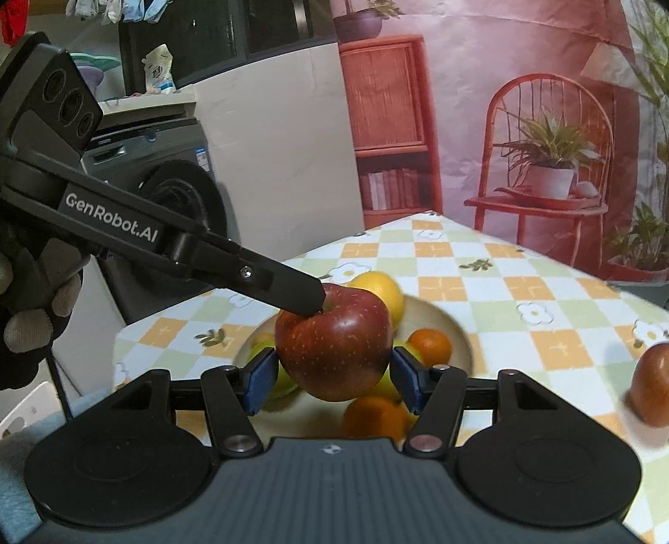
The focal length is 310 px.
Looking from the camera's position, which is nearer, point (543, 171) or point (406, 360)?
point (406, 360)

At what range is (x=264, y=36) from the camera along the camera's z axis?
101.4 centimetres

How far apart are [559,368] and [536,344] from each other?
36 millimetres

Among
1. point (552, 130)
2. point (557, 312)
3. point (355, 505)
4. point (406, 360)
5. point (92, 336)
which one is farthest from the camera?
point (92, 336)

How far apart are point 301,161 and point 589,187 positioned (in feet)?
3.145

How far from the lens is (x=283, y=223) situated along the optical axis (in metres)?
1.245

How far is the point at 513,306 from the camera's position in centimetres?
29.9

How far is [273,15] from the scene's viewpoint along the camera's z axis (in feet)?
3.160

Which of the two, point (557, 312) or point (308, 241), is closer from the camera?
point (557, 312)

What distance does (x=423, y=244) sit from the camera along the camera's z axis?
0.462 metres

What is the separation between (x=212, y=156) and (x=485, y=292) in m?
1.165

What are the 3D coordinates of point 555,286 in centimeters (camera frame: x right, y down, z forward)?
(26.9, 1.7, 31.6)

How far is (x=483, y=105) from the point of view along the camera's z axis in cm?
61.9

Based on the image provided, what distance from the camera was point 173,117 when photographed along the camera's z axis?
100.0cm

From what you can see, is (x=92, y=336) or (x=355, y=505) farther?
(x=92, y=336)

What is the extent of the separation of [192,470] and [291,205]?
119.8 cm

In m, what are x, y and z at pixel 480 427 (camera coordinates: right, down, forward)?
(0.103, 0.108, 0.185)

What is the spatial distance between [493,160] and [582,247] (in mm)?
380

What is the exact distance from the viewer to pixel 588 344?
22.2 cm

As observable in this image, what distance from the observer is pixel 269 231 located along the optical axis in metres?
1.275

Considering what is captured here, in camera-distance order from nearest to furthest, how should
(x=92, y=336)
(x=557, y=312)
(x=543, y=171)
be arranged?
1. (x=557, y=312)
2. (x=543, y=171)
3. (x=92, y=336)

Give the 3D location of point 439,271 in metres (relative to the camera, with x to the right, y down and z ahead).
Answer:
(0.134, 0.000, 0.387)

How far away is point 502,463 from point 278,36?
4.607 ft
